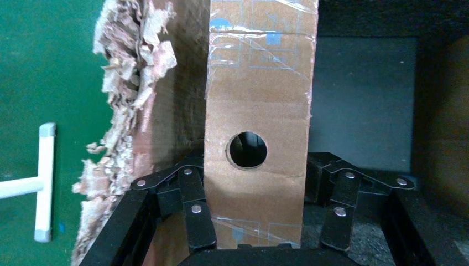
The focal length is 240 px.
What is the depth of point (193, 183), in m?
0.11
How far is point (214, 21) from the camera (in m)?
0.12
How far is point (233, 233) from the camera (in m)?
0.12
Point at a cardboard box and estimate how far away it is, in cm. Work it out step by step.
Position in the image: (256, 110)
Opposite edges: (206, 121), (309, 126)
Size in pixels = sqrt((309 - 206)^2 + (126 - 121)^2) = 103 px
Real size ≈ 5.0 cm
Depth = focal length * real size / size in pixels = 240 * 5.0 / 103 = 11.7 cm
